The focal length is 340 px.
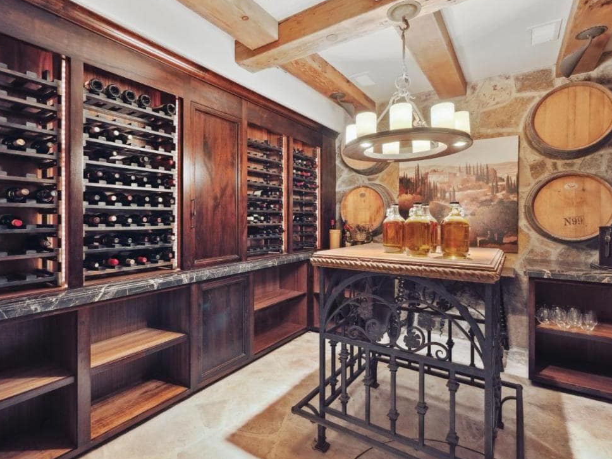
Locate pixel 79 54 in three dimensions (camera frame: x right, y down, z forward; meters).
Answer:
(-1.37, -1.06, 1.97)

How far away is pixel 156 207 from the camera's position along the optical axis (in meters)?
2.44

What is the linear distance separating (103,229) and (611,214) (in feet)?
13.8

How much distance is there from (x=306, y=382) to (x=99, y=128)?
2.51 m

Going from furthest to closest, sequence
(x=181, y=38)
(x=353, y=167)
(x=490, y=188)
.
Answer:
1. (x=353, y=167)
2. (x=490, y=188)
3. (x=181, y=38)

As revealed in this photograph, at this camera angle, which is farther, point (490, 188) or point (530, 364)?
point (490, 188)

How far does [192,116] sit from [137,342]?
5.87ft

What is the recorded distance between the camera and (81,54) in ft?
6.47

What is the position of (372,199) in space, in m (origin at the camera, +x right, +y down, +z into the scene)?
(0.87, -0.40, 4.52)

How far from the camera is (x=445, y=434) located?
2.21 metres

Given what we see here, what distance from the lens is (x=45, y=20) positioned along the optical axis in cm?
182

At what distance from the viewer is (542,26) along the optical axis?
2863 mm

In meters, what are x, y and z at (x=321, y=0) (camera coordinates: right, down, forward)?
(0.11, -1.71, 2.50)

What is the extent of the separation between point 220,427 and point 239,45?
3032mm

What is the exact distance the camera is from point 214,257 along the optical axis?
115 inches

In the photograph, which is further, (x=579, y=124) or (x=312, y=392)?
(x=579, y=124)

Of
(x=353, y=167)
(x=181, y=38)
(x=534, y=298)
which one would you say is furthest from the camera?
(x=353, y=167)

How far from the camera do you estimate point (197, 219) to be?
108 inches

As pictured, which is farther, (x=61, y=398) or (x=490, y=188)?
(x=490, y=188)

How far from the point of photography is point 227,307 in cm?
301

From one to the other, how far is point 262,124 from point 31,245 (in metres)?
2.29

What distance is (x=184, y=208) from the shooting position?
2.62m

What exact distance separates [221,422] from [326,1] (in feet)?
10.2
